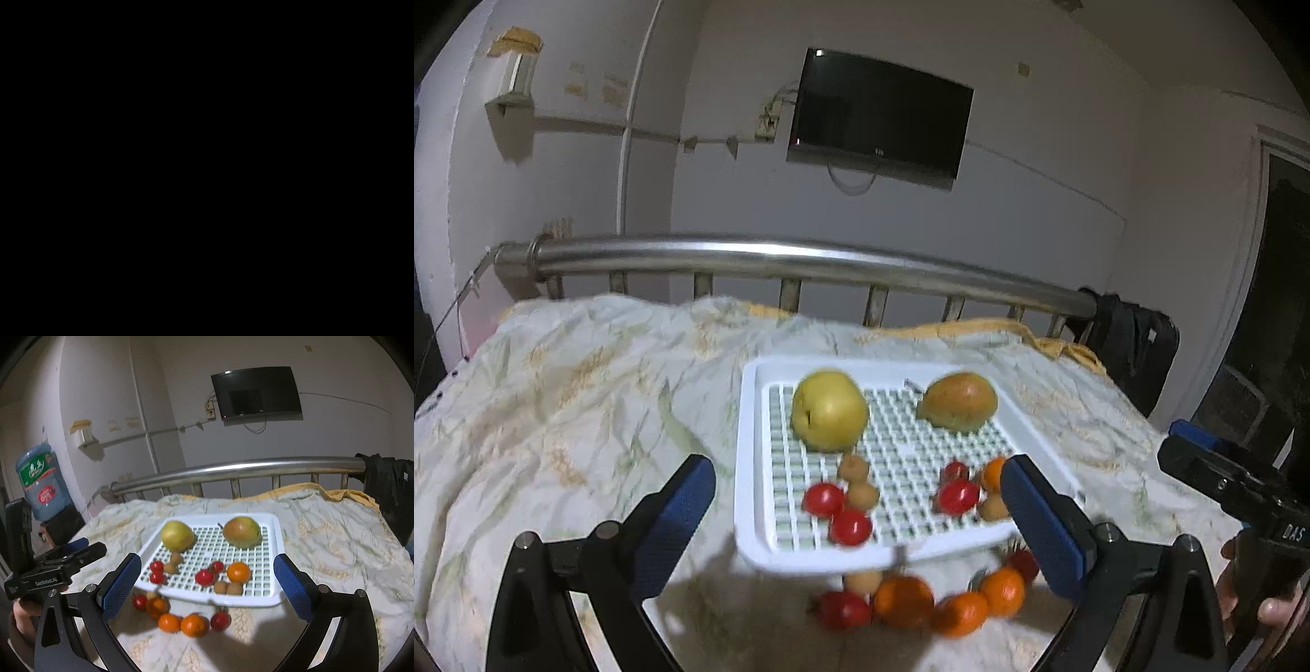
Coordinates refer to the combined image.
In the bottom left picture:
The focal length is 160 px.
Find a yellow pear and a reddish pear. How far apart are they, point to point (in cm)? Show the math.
Yellow pear: pixel (177, 535), depth ≈ 33.8 cm
Reddish pear: pixel (242, 535), depth ≈ 30.7 cm
Offset in the image plane ≈ 13.3 cm
Depth offset = 33.8 - 30.7 = 3.1 cm
Straight-line distance = sqrt(offset in the image plane^2 + depth offset^2) = sqrt(13.3^2 + 3.1^2) = 13.7 cm
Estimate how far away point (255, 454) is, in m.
1.418
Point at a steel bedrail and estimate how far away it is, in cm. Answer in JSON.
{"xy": [233, 469], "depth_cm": 50.3}
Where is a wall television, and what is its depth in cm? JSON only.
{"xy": [256, 392], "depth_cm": 104.8}
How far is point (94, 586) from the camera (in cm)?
6.4
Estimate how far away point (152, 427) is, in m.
1.130
